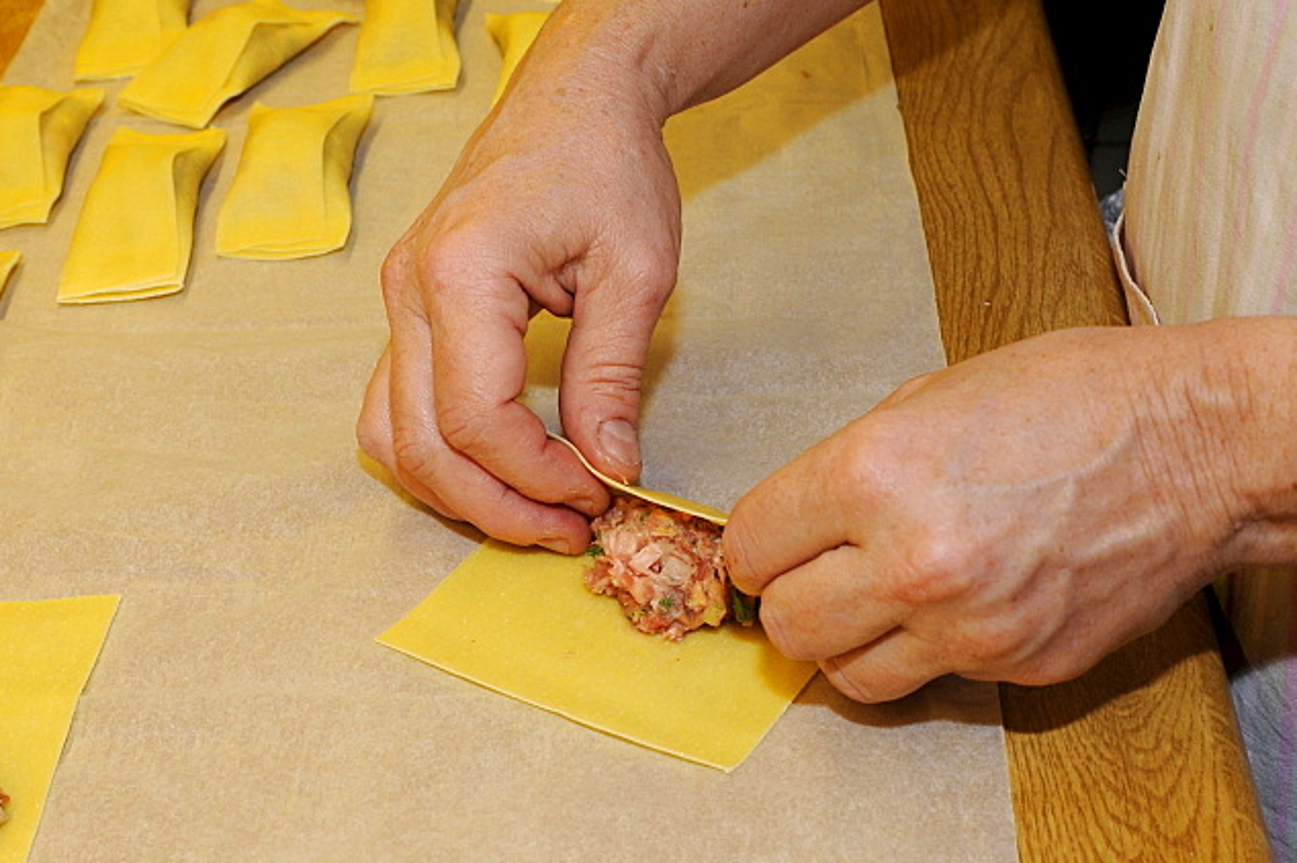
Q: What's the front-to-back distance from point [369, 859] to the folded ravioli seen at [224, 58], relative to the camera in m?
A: 0.270 meters.
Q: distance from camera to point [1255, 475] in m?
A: 0.524 meters.
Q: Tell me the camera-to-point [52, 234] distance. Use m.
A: 0.799 meters.
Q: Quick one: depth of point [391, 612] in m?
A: 0.643 meters.
